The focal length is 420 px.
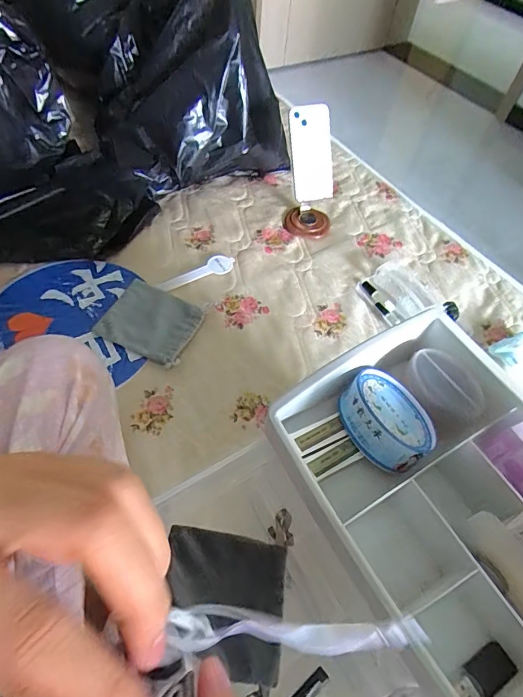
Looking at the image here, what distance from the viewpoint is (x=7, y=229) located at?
73.4 centimetres

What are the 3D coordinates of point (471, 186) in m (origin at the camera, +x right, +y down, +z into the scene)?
(0.887, -0.684, 1.779)

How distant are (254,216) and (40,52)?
429 millimetres

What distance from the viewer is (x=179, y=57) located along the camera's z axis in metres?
0.769

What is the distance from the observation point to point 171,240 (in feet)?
2.505

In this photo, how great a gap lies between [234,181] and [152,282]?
12.61 inches

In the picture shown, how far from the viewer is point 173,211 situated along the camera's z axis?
0.812 m

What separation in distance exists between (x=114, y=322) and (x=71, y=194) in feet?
1.075

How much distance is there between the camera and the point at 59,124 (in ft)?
2.438

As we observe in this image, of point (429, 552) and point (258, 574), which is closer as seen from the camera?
point (429, 552)

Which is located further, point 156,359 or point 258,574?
point 156,359

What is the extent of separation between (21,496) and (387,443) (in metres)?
0.240

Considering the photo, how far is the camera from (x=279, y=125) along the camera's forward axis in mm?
827

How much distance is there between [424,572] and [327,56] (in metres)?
2.489

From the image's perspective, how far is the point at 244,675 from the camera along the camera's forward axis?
291mm

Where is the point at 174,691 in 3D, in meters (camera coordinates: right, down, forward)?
(-0.029, 0.113, 0.139)

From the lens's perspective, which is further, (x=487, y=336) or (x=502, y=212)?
(x=502, y=212)

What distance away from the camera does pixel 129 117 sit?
789 millimetres

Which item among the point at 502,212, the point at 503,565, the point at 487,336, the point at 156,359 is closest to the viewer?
the point at 503,565

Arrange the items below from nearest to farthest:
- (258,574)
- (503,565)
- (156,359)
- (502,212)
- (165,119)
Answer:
1. (503,565)
2. (258,574)
3. (156,359)
4. (165,119)
5. (502,212)

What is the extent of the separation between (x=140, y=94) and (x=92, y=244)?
0.320 metres

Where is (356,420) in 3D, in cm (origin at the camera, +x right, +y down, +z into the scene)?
(7.1, 5.4, 31.8)

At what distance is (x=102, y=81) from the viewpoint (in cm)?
86.0
